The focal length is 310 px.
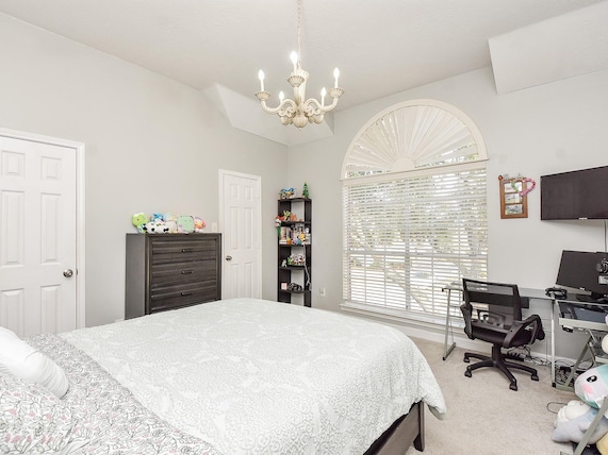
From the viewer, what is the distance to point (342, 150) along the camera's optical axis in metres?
4.46

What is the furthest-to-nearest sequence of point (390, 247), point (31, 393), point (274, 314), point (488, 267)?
point (390, 247), point (488, 267), point (274, 314), point (31, 393)

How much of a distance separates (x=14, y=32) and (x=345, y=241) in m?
3.96

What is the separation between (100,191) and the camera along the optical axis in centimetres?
298

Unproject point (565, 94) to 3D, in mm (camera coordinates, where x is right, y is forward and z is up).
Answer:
(2484, 2951, 1269)

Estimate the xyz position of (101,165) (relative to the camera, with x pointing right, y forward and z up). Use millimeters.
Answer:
(-1971, 2995, 607)

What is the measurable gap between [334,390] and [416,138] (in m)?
3.36

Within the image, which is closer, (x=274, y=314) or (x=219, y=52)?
(x=274, y=314)

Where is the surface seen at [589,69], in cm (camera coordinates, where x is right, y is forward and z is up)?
(258, 282, 143)

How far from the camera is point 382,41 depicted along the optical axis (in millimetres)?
2893

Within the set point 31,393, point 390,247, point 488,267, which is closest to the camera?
point 31,393

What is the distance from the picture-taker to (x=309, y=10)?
2.46m

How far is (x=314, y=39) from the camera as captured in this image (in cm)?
284

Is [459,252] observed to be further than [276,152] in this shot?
No

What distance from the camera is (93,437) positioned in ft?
2.74

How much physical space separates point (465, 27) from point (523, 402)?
10.2ft

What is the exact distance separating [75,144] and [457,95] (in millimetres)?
3983

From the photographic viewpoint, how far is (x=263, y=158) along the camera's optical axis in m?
4.62

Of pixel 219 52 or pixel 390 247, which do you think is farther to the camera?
pixel 390 247

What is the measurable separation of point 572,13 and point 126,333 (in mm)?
4038

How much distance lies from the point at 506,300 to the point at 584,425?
0.99 meters

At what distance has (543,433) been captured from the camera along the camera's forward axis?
201 cm

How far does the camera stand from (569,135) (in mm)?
2929
